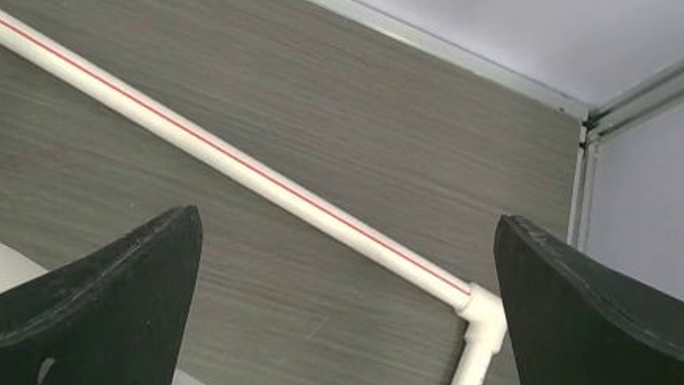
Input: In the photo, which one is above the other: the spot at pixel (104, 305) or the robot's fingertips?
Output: the robot's fingertips
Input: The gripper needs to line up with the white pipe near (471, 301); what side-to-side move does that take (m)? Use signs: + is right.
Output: +0.110
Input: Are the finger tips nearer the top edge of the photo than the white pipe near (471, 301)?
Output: yes
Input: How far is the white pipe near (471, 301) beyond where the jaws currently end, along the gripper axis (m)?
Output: 0.176
